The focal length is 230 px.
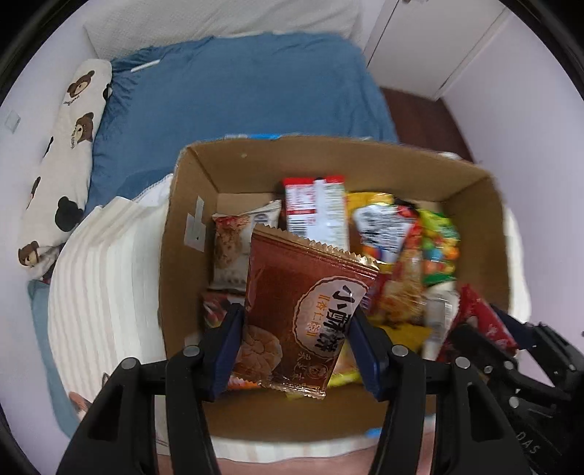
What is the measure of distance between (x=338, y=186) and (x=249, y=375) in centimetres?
17.5

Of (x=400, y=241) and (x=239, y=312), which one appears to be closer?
(x=239, y=312)

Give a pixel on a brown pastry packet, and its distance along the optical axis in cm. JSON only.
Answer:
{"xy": [303, 311], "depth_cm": 10.2}

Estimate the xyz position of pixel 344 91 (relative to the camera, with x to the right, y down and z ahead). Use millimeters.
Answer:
(200, -582, 682)

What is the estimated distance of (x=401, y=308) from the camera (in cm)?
21.1

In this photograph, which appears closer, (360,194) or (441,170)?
(441,170)

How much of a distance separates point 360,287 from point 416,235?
178 mm

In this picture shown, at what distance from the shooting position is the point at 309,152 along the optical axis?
0.536ft

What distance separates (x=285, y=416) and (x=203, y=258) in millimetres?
166

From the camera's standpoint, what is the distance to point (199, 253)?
0.632 feet

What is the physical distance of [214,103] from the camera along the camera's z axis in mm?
629

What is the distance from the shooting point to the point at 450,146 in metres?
1.210

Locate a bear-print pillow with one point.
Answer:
(62, 146)

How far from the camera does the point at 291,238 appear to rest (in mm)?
99

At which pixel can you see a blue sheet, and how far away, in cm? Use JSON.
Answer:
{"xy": [237, 95], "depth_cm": 64.5}

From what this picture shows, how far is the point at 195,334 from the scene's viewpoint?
0.177 meters

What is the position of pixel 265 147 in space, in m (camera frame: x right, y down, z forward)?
(-0.019, -0.074, 0.156)

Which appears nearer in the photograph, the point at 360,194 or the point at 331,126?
the point at 360,194

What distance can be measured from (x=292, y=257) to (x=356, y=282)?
0.102ft

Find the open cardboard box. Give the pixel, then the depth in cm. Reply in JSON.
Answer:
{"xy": [329, 157], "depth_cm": 17.0}

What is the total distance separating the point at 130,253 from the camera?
0.211m
